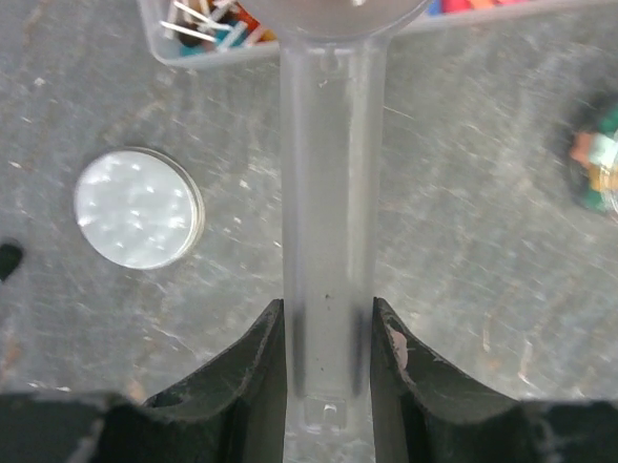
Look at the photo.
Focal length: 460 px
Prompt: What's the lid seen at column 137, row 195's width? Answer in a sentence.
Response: The width of the lid seen at column 137, row 195 is 8.4 cm.

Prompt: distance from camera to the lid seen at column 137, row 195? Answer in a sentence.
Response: Measured from the camera, the lid seen at column 137, row 195 is 30.5 cm away.

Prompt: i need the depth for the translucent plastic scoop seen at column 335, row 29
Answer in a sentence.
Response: The distance from the camera to the translucent plastic scoop seen at column 335, row 29 is 10.0 cm.

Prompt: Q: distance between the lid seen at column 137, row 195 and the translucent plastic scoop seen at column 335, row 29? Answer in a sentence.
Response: Going straight from the lid seen at column 137, row 195 to the translucent plastic scoop seen at column 335, row 29 covers 24.5 cm.

